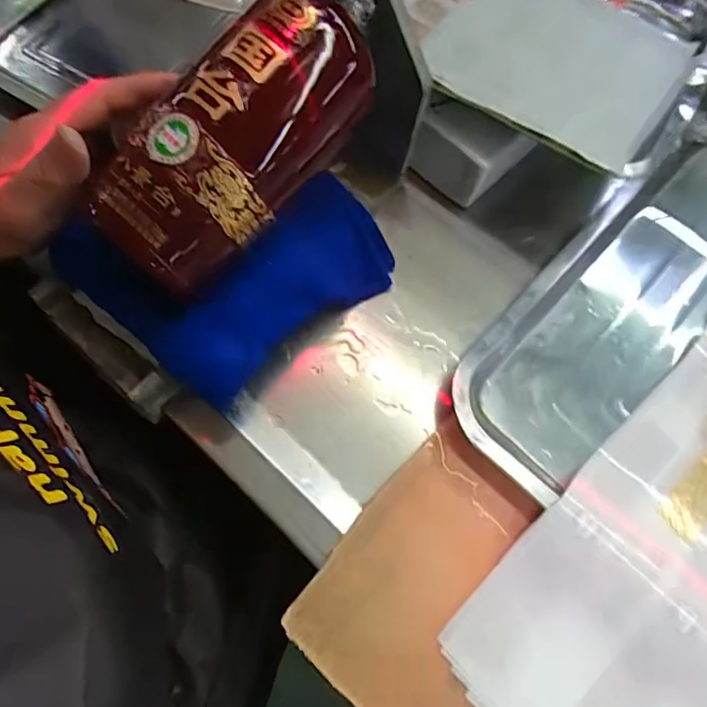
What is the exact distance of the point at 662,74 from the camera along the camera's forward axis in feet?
1.239

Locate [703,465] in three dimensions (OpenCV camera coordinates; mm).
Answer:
(220, 71, 330)

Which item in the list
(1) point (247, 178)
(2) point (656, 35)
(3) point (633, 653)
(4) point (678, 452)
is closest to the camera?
(1) point (247, 178)

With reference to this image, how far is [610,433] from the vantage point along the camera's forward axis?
334 millimetres

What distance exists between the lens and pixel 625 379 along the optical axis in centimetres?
35.0

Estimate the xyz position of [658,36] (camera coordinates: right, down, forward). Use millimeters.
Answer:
(228, -237, 397)

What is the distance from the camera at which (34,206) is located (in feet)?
0.820

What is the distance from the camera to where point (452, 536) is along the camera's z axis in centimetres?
29.2

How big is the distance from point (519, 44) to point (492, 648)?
39.6 centimetres

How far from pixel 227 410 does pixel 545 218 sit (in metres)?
0.272

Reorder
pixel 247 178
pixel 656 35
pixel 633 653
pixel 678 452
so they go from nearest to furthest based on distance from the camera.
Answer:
pixel 247 178 < pixel 633 653 < pixel 678 452 < pixel 656 35

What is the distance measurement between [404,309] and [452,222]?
0.084m

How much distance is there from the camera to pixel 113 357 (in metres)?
0.306

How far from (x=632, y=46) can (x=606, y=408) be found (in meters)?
0.268

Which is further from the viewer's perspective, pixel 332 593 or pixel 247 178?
pixel 332 593

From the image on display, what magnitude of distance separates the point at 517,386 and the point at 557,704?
0.175 metres

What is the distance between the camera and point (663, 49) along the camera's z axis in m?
0.390

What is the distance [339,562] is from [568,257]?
0.249 m

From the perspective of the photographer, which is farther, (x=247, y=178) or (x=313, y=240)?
(x=313, y=240)

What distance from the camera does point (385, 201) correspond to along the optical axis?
37.7 cm

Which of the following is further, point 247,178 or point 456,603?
point 456,603

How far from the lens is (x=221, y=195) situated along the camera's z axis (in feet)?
0.800

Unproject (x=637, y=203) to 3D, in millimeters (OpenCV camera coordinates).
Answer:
(208, -110, 387)
